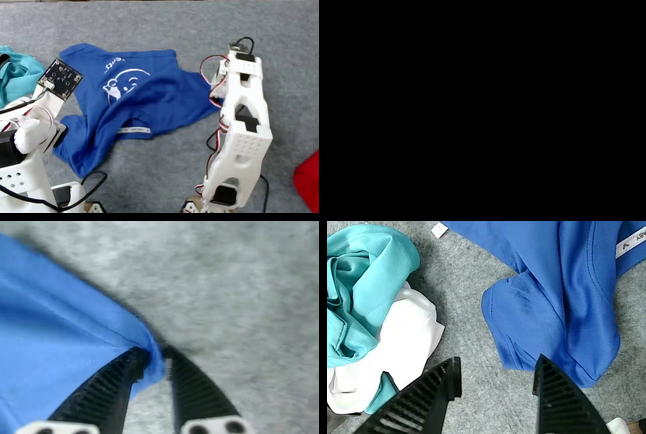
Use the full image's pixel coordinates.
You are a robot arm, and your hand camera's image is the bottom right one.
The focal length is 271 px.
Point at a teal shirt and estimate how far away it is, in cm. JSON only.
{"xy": [358, 282], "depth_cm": 31.6}
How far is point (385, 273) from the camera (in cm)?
30.9
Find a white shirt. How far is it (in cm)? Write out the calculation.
Position in the image: (400, 347)
Opposite edges: (333, 405), (435, 306)
Span in the image = √((435 - 333)² + (405 - 306)²) = 142 px
True span ≈ 18.5 cm
Depth = focal length · true span / span in the image = 271 · 18.5 / 142 = 35.3 cm
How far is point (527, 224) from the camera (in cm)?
27.4
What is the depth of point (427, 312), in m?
0.320
